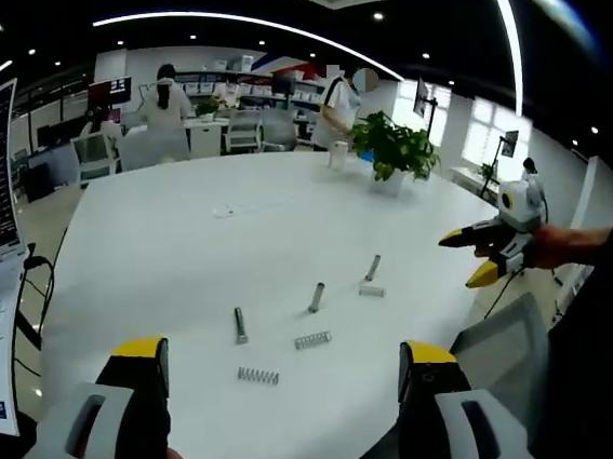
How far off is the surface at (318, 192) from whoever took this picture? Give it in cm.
The depth is 81 cm.
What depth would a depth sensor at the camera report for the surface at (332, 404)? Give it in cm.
Depth: 22 cm.
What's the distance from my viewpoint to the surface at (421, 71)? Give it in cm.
Maybe 429 cm.
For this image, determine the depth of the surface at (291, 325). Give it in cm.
Estimated at 32 cm.
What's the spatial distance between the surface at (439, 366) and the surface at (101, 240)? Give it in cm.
They're about 63 cm apart.
